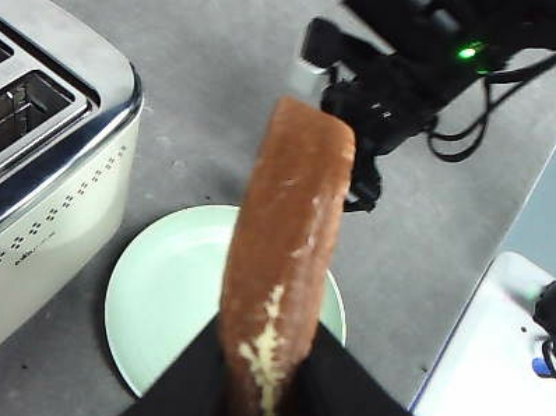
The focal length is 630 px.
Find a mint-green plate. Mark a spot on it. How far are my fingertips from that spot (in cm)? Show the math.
Where the fingertips would meet: pixel (269, 320), depth ≈ 12.3 cm
Mint-green plate: pixel (162, 296), depth ≈ 53.9 cm
Ahead = object depth − fingertip depth = 53.9 − 12.3 = 41.6 cm
Right of the fingertips ≈ -8.8 cm
Down from the fingertips ≈ 8.0 cm
Distance = √(ahead² + right² + down²) = √(41.6² + (-8.8)² + 8.0²) = 43.3 cm
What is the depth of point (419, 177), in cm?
70.5
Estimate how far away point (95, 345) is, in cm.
50.4
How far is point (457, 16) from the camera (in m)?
0.409
